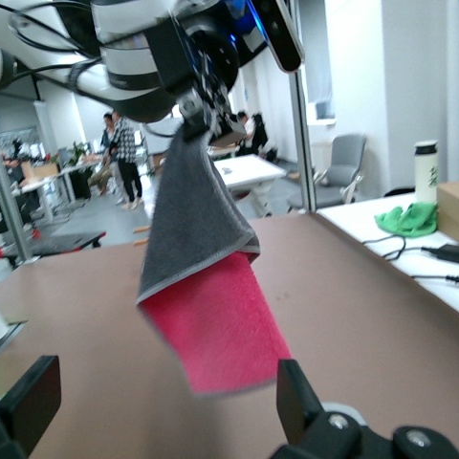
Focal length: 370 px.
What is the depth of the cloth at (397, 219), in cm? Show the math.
Physical size ≈ 17.0 cm
Endpoints: (375, 219), (436, 219)
Apparent size = 436 - 375 = 61 px
Distance = focal length * physical size / apparent size = 370 * 17.0 / 61 = 103.1 cm
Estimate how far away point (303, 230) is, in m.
1.226
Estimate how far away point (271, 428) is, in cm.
48.5
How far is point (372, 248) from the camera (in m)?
0.983
